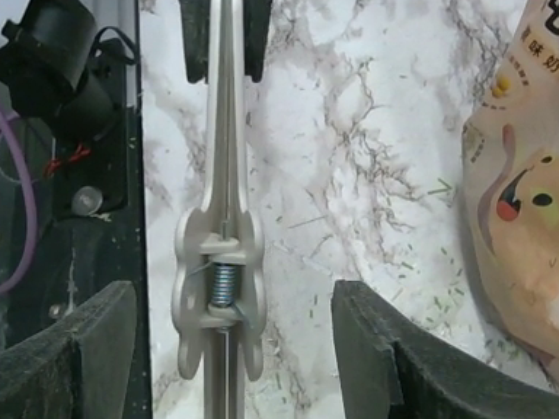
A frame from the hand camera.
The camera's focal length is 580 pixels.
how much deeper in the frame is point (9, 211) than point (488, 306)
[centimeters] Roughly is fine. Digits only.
12
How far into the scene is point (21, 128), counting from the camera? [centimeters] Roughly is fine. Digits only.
56
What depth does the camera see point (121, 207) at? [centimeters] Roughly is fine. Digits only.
50
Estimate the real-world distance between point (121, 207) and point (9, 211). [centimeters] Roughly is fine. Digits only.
11
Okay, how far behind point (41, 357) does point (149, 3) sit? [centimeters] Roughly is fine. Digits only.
52
